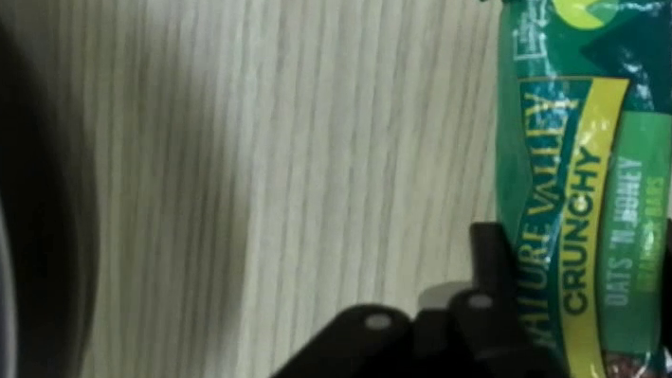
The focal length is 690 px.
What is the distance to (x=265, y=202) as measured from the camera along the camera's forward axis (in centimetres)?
22.1

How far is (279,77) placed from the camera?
0.706 feet

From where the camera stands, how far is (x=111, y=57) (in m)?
0.226

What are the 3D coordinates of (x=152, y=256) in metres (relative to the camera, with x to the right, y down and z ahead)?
(-0.057, 0.021, 0.231)

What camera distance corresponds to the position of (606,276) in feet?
0.459

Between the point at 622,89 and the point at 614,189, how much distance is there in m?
0.021

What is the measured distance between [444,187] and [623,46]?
0.278 ft

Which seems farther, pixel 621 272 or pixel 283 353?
pixel 283 353

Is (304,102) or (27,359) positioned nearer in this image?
(27,359)

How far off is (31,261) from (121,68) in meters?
0.070

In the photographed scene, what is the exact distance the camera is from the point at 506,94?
147 mm

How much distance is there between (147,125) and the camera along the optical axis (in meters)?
0.226

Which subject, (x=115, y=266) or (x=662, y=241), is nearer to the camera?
(x=662, y=241)

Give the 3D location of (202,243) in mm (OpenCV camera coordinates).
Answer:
(-41, 17, 227)

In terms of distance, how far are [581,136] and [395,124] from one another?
0.080 meters

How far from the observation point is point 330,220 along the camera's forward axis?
0.217 meters

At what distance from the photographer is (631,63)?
13.2cm
